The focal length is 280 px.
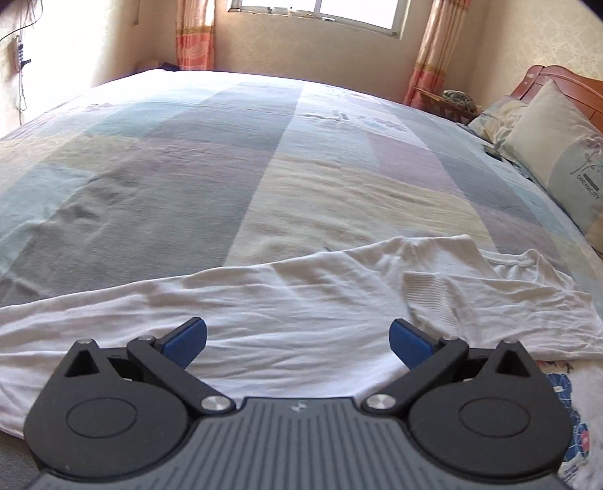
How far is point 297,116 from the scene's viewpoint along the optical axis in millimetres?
586

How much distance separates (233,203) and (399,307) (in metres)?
0.201

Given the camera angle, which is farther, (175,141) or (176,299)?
(175,141)

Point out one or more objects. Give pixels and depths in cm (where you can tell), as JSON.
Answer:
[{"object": "bed", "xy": [263, 170], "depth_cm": 36.5}, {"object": "wooden headboard", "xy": [565, 83]}, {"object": "sunlit window", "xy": [320, 15]}]

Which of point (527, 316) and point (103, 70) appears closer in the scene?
point (527, 316)

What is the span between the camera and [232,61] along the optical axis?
1.866 metres

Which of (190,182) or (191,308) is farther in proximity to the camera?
(190,182)

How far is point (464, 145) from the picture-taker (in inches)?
31.62

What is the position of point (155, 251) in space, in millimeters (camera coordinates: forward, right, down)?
(231, -130, -3)

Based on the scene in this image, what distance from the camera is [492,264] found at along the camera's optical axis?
30.7 centimetres

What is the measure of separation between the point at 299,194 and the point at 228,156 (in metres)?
0.132

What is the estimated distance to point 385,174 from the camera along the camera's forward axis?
0.429 m

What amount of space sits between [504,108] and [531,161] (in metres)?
0.552

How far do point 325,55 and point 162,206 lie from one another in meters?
2.206

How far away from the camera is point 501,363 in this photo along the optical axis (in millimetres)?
66

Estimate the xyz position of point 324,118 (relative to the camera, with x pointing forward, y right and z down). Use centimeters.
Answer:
(60.8, 5.9, -32.1)

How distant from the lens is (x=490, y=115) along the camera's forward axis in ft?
3.613

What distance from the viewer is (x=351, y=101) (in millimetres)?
899
